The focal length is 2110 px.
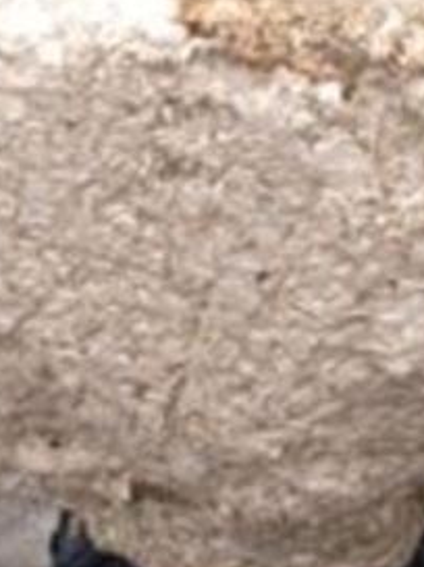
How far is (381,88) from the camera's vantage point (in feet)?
4.68

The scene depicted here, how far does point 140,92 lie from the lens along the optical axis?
1.43 metres

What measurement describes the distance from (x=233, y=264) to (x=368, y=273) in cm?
9

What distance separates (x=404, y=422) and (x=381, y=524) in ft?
0.48

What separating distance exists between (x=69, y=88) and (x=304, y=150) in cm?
16

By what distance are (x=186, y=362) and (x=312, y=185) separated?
179mm

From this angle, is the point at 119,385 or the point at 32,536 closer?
the point at 119,385

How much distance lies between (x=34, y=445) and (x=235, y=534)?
17 centimetres

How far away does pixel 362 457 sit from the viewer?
5.23ft

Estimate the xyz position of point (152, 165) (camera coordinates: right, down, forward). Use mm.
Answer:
(-41, -82, 1456)

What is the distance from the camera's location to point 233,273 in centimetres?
149

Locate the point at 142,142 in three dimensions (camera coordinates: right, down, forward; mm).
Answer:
(-48, -97, 1448)

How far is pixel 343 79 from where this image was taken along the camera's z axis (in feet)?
4.69

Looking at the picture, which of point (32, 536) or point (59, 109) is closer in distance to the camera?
point (59, 109)

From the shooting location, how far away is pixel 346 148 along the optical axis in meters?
1.43

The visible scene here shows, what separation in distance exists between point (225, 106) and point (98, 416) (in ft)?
0.97

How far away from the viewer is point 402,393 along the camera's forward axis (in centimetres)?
154

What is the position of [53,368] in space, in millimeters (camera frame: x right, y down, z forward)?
(-118, 63, 1574)

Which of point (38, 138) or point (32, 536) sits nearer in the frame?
point (38, 138)

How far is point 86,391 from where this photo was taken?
1583 millimetres

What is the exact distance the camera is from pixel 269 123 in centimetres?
142
